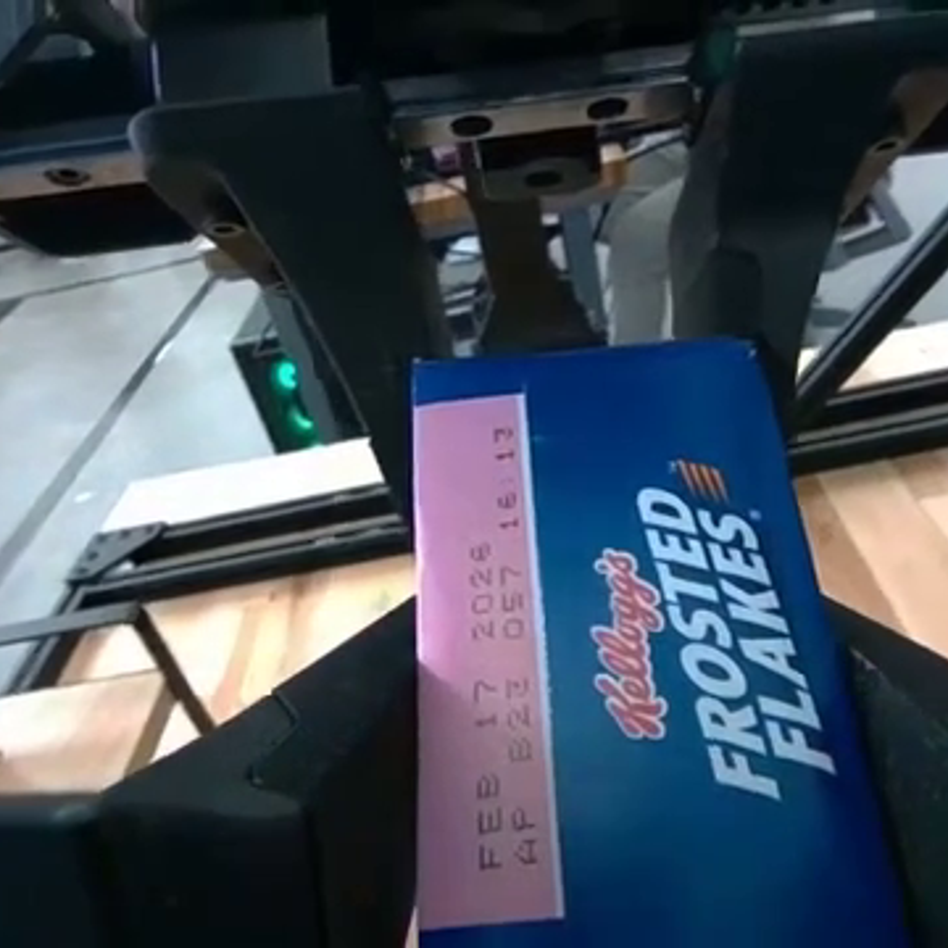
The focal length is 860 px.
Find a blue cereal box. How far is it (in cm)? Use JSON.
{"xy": [646, 812], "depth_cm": 7.5}
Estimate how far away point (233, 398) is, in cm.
311.6
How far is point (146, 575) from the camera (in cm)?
64.3
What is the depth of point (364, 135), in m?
0.098
